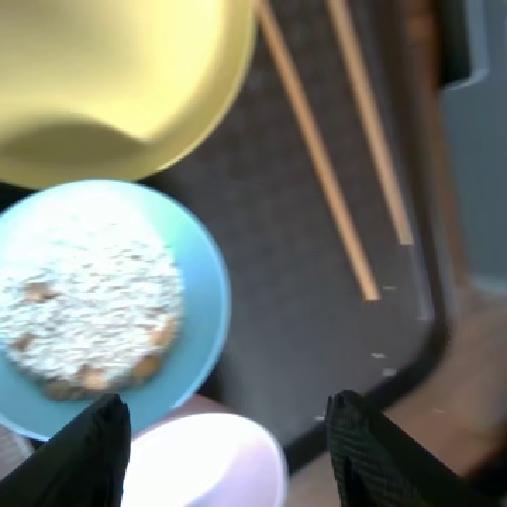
Prompt: Is the light blue bowl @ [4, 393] right of the gripper or left of it?
Response: left

Prompt: How far to go forward till I'm level with the light blue bowl (centimeters)? Digits only.
Response: 8.3

